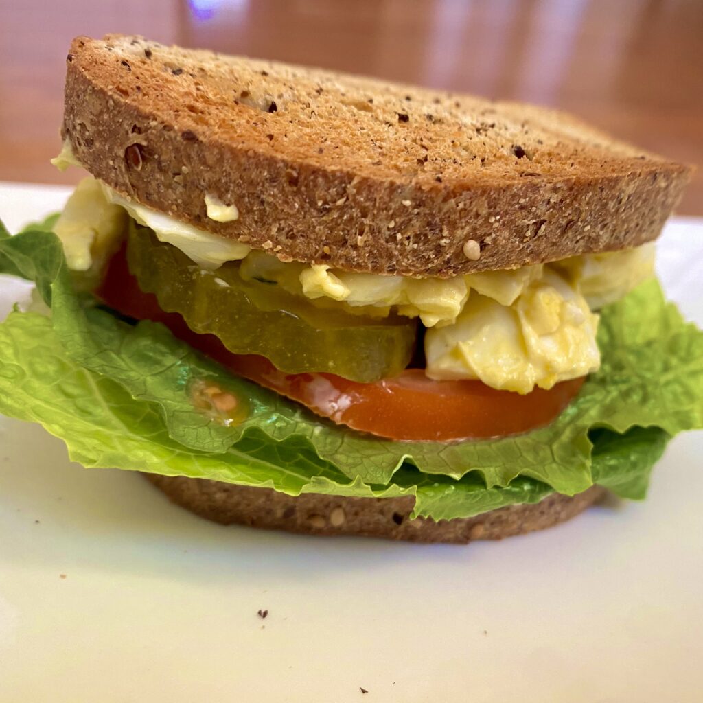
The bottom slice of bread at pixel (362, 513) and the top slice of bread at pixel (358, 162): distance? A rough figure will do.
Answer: ~62 millimeters
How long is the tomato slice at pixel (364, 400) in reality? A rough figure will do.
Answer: Best guess, 82 millimeters.
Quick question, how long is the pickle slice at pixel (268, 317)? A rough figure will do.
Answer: It's 49 millimeters long.
